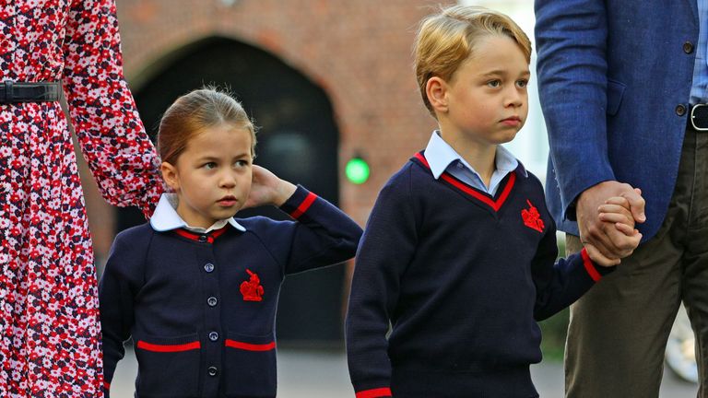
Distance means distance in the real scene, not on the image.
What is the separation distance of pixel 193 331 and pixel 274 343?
14.9 inches

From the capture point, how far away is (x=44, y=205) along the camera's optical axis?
6.67 meters

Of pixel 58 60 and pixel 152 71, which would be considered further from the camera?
pixel 152 71

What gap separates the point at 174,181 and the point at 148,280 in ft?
1.09

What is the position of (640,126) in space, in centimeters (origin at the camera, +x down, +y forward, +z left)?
(-20, 655, -79)

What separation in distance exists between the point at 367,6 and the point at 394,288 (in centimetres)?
1643

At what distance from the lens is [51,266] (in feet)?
22.0

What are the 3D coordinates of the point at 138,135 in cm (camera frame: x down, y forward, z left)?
(-19, 722, 65)

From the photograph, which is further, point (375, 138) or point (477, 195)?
point (375, 138)

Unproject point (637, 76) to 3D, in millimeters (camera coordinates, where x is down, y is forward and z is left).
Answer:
(-338, 6566, -784)

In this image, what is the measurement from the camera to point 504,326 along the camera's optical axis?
621cm

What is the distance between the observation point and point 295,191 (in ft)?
23.5

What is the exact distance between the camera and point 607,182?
637 cm

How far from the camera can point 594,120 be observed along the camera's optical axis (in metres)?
6.49

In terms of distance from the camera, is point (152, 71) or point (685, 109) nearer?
point (685, 109)

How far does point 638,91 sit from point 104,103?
64.3 inches

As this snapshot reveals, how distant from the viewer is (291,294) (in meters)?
24.6

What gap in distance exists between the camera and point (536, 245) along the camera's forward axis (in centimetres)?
645

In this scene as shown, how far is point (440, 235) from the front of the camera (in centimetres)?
621

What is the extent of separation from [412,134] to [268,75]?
2600 millimetres

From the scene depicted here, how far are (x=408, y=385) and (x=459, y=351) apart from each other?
0.18 m
